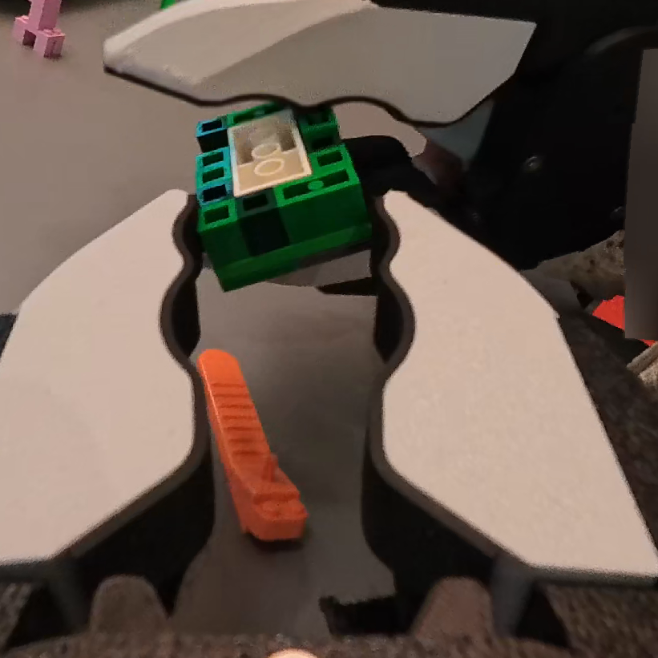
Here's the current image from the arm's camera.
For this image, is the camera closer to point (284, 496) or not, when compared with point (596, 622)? No
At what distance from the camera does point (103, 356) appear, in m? 0.085 m
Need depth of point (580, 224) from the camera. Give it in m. 0.191 m
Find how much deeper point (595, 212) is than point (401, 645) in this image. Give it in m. 0.132 m
